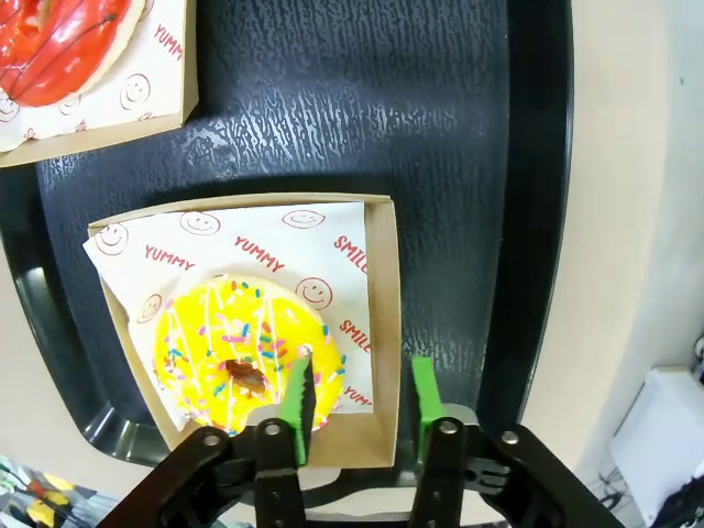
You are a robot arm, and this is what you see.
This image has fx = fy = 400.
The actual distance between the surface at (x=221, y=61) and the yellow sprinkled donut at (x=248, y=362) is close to 13 centimeters.
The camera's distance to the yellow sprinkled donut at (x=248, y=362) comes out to 17 centimeters.
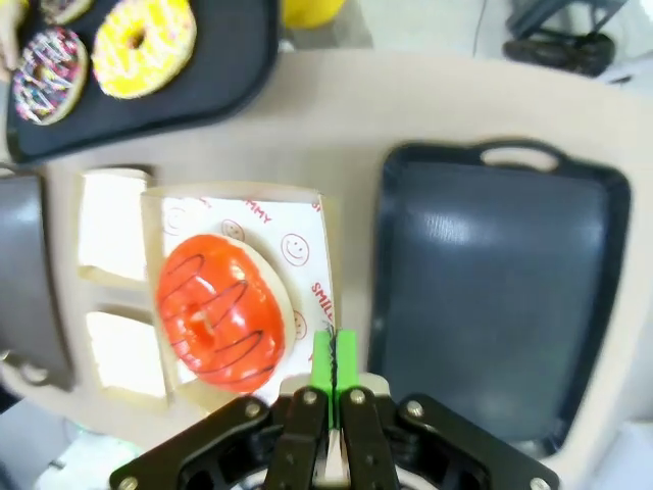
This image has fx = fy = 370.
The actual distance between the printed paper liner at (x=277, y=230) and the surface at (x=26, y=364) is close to 72 centimeters.
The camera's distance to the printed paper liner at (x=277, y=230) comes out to 17 centimeters.
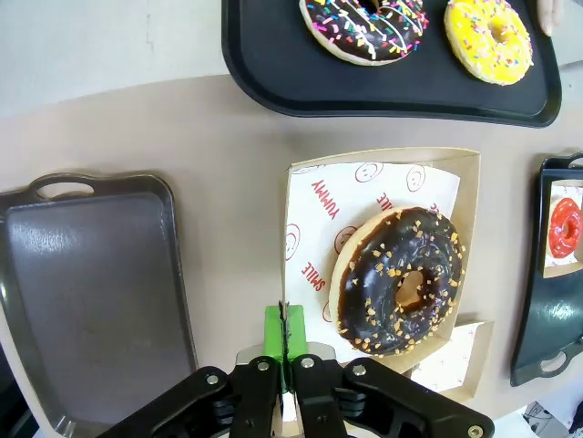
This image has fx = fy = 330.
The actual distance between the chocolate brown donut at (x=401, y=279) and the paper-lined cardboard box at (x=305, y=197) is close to 6 centimeters.
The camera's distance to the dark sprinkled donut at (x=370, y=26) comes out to 20 centimeters.
